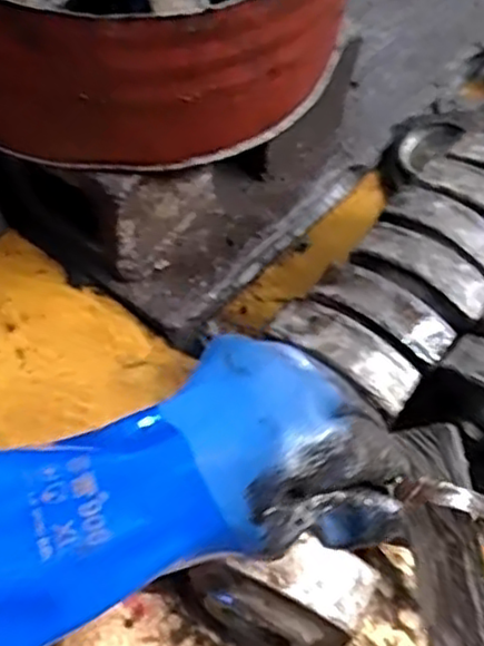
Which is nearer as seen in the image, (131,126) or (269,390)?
(269,390)

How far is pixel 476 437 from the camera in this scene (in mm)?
838

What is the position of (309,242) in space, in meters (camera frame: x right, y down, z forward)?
(0.092, -0.110, 1.023)

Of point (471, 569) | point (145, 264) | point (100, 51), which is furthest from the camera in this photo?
point (145, 264)

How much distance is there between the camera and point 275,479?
317 millimetres

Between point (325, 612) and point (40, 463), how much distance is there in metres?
0.386

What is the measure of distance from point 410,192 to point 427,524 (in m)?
0.571

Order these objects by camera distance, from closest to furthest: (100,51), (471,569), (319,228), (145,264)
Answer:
(471,569)
(100,51)
(145,264)
(319,228)

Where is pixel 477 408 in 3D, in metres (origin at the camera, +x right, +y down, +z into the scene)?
(0.233, 0.084, 0.756)

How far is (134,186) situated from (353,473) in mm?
568

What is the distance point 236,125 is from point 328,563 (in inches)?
17.87

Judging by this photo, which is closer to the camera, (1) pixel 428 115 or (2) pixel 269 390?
(2) pixel 269 390

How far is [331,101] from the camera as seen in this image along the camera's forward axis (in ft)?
3.288

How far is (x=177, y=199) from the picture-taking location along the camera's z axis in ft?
3.039

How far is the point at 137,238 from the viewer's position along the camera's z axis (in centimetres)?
90.2

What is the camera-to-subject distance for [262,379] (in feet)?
1.115

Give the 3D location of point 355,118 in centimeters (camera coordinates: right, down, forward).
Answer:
(16.8, -30.4, 111.6)

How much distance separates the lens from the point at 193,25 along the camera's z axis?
0.665 meters

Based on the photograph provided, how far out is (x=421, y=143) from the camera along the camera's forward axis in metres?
1.070

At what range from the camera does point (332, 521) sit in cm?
36.0

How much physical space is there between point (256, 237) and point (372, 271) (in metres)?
0.212

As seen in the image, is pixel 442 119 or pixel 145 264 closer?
pixel 145 264

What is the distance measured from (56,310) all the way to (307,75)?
0.422m
